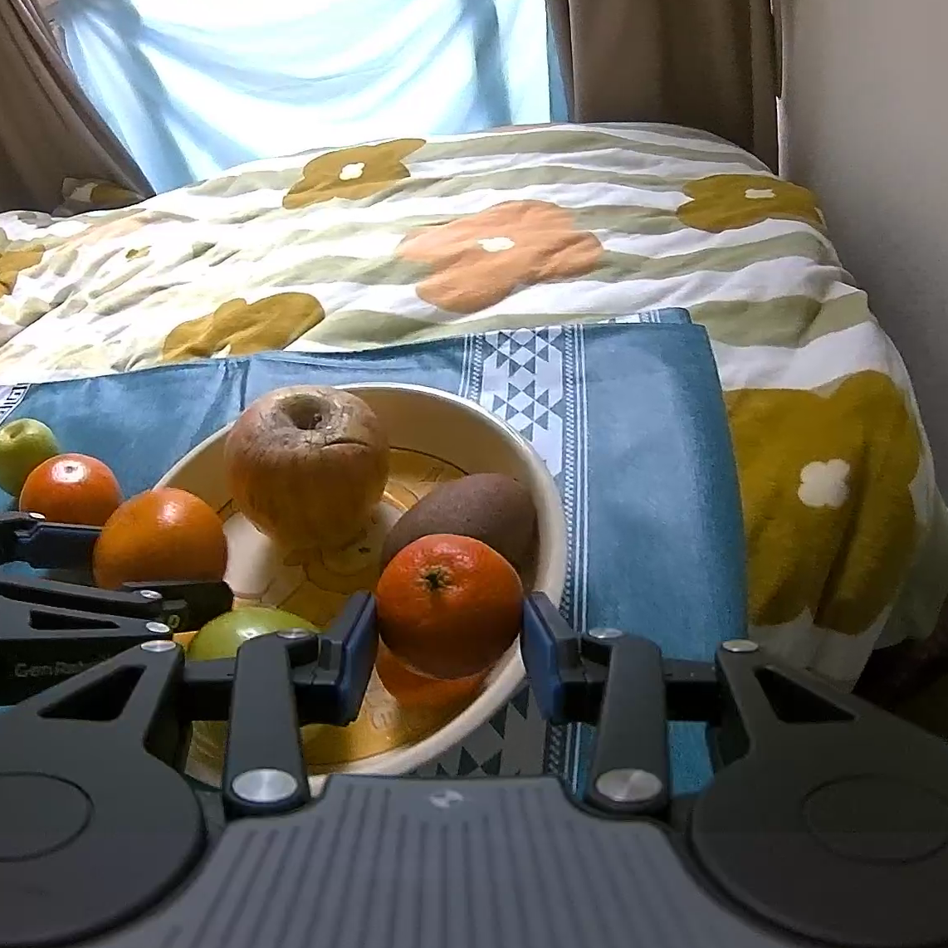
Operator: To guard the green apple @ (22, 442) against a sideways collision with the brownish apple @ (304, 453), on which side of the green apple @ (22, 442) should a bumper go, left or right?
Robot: Right.
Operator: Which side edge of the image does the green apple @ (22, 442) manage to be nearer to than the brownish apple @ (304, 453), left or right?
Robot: Left.
